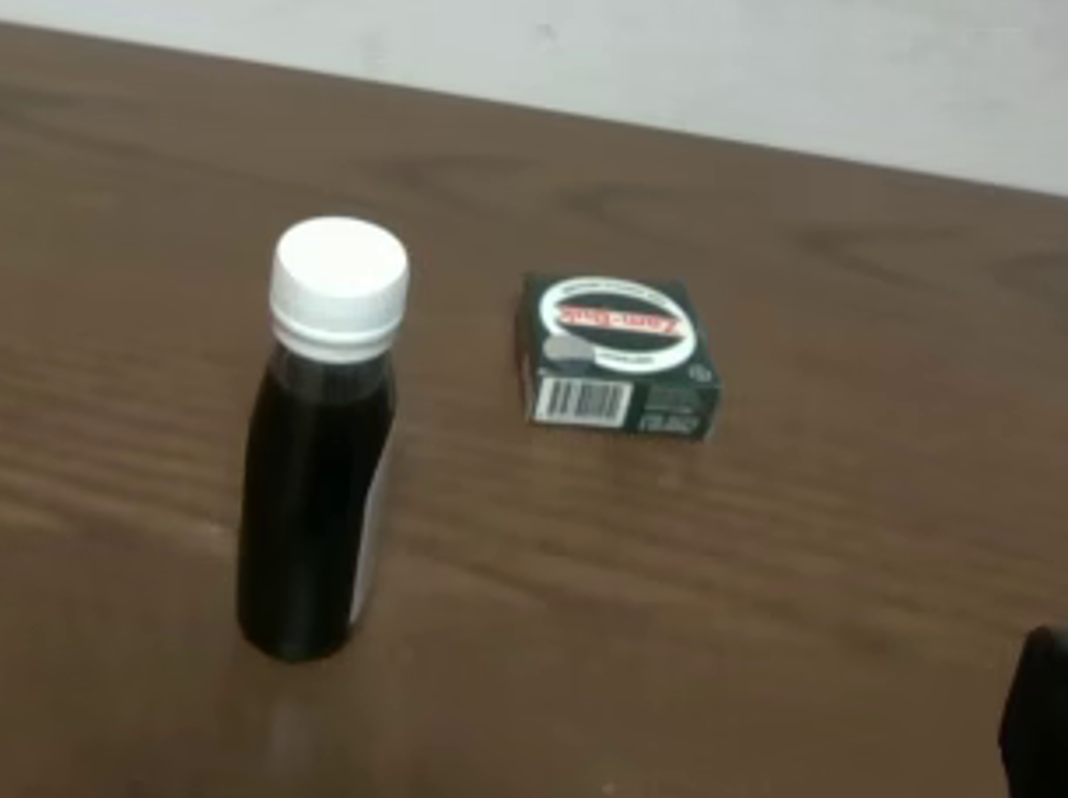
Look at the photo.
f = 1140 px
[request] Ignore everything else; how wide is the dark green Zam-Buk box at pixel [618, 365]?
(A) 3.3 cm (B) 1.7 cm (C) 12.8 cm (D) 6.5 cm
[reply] D
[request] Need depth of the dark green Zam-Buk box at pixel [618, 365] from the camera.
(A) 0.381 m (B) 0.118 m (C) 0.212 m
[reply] A
